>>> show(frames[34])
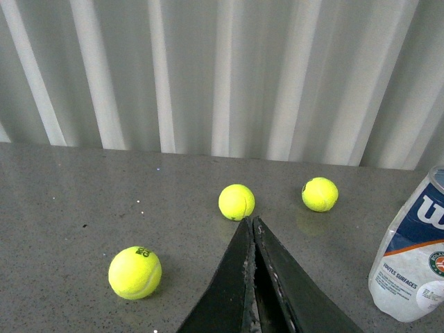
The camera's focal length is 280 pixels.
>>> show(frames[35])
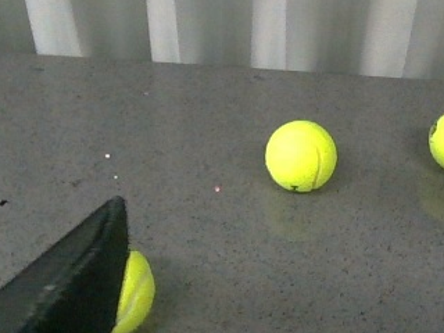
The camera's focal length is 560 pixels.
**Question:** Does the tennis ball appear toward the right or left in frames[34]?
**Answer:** Left.

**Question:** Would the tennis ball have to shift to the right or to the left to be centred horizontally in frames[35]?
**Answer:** Left.

